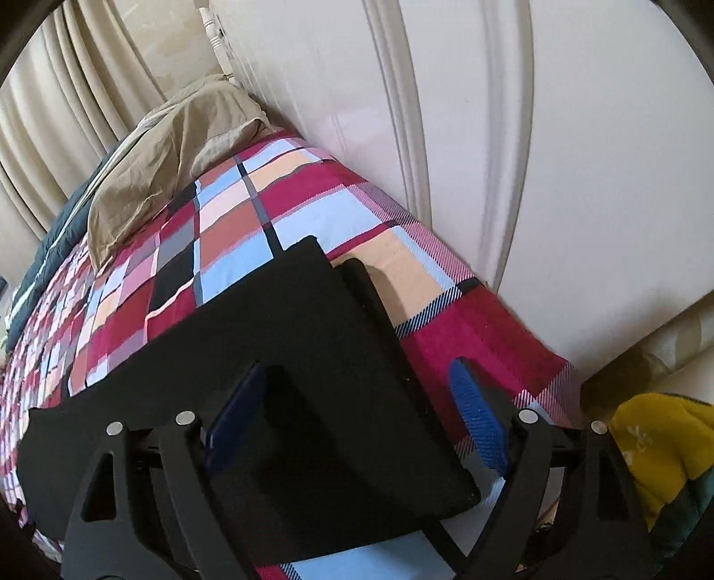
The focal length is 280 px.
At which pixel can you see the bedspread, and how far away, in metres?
(469, 321), 0.119 metres

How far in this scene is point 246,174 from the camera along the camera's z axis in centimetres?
27.1

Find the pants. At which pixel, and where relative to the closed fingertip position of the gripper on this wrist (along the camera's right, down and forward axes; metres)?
[290, 357], offset (-0.031, -0.005, -0.012)

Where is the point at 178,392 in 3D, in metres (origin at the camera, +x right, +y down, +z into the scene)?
(-0.099, 0.058, 0.120)

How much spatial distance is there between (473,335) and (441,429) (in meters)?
0.045

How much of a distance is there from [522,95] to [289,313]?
5.32 inches

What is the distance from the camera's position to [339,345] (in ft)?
0.379

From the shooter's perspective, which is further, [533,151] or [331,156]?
[331,156]

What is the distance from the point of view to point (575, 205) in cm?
7.1

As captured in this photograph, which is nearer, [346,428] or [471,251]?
[346,428]

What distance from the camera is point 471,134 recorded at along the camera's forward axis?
0.098 m

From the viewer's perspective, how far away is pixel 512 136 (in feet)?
0.262

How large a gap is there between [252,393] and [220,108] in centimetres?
37.9

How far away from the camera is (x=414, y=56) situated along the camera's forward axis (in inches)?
3.54

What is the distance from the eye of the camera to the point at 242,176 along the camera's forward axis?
269mm

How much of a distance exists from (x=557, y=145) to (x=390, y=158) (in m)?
0.118

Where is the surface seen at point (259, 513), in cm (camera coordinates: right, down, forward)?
(-4.0, 9.1, 7.7)

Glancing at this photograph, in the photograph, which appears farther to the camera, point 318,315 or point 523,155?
point 318,315

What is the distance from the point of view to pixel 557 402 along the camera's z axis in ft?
0.282
